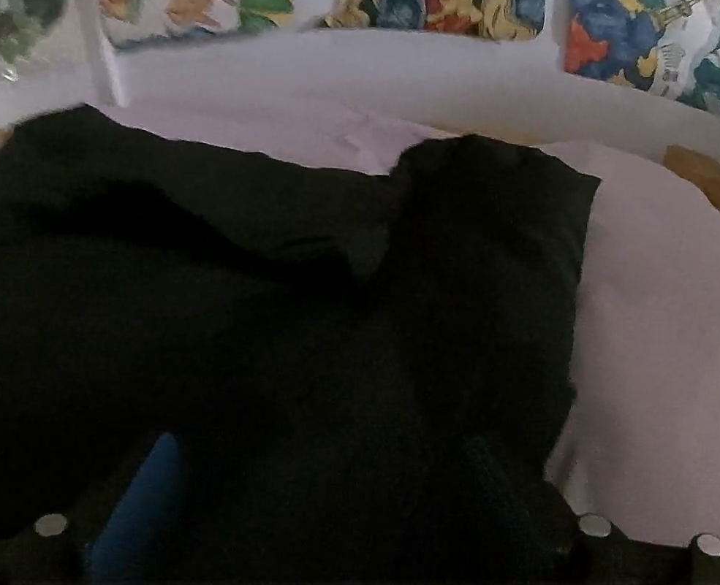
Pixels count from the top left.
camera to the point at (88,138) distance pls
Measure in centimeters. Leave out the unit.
30.6
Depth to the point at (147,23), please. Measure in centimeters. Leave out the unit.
43.4
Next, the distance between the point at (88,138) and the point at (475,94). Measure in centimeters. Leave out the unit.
37.9
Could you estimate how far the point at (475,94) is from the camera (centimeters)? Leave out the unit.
43.4
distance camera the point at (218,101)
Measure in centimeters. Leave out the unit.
46.7
